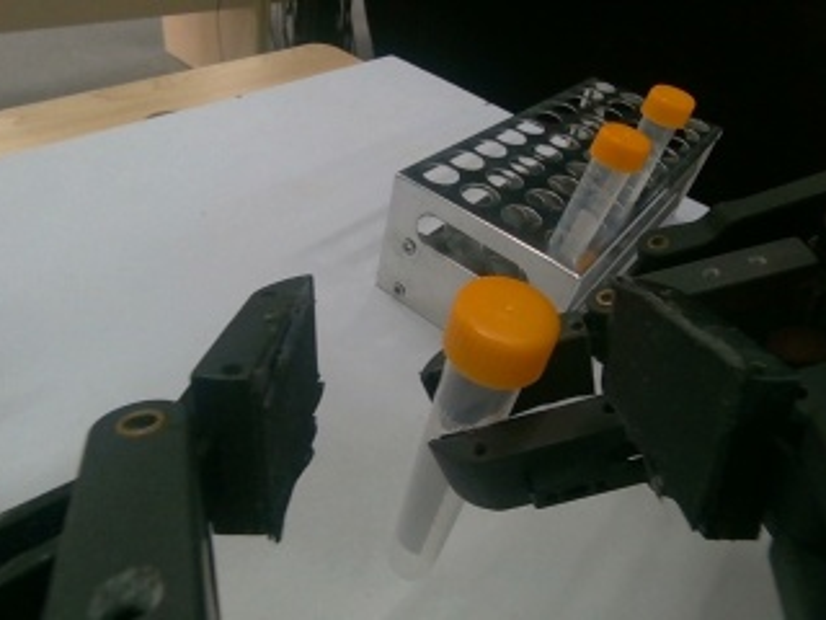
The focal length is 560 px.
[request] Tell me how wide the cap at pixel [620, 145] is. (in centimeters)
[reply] 2.1
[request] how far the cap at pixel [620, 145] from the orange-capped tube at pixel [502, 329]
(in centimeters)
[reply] 14.4
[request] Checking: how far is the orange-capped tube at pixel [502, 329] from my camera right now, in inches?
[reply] 4.0
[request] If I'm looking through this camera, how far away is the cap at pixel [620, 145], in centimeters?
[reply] 21.3
